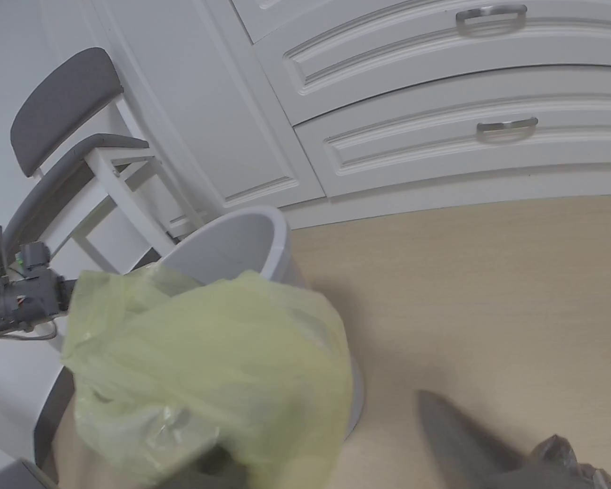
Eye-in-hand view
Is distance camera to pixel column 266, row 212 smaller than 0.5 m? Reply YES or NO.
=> YES
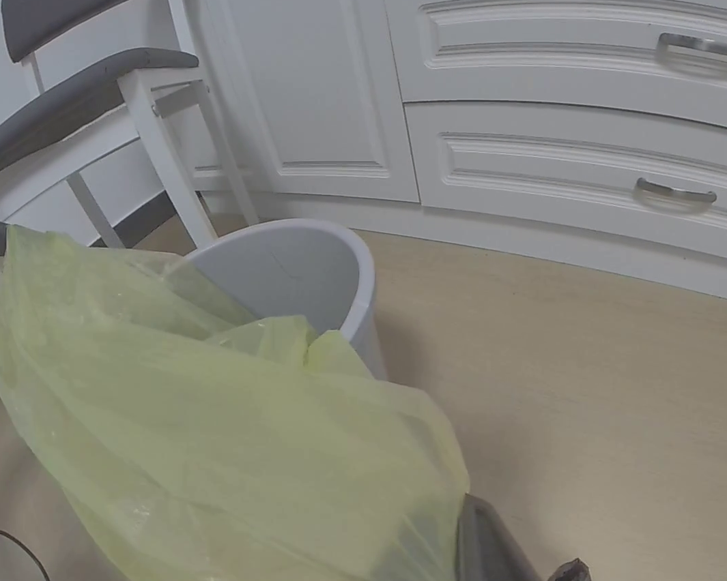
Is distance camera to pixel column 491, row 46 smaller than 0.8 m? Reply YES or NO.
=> YES
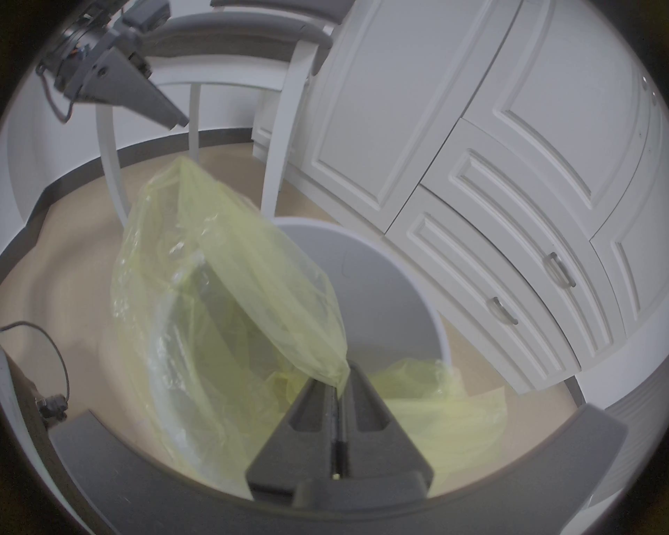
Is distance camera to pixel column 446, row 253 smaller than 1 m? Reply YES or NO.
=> YES
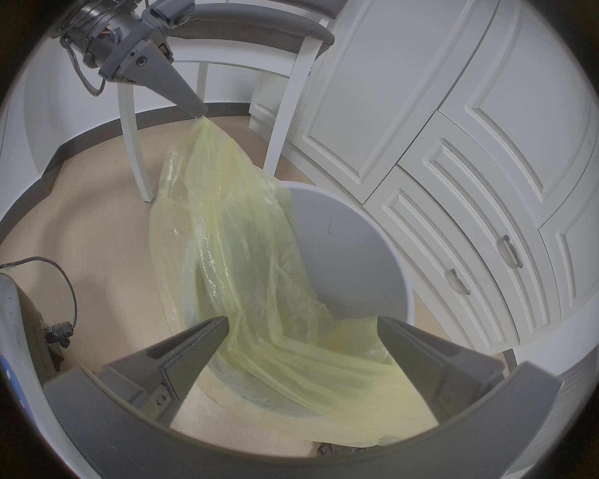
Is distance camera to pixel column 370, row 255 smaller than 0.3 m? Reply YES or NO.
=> YES
